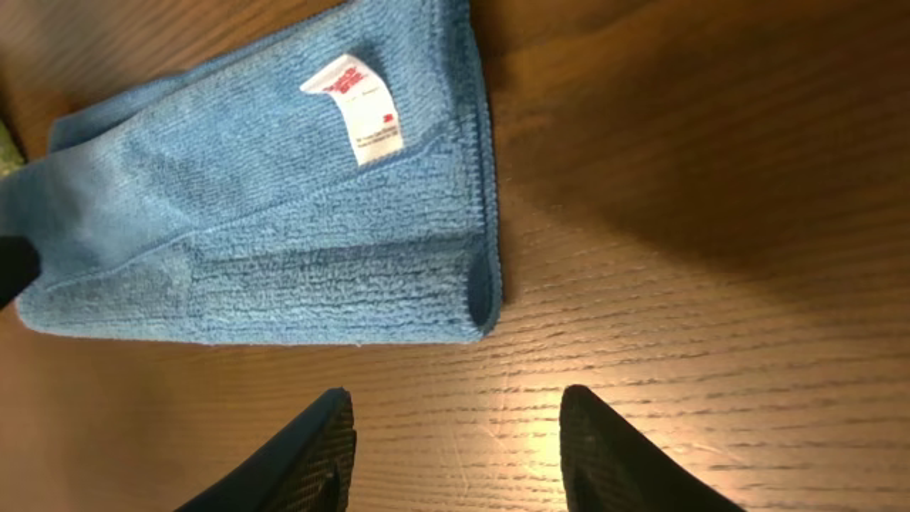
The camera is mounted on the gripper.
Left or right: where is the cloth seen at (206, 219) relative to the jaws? left
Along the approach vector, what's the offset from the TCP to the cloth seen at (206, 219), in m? 0.115 m
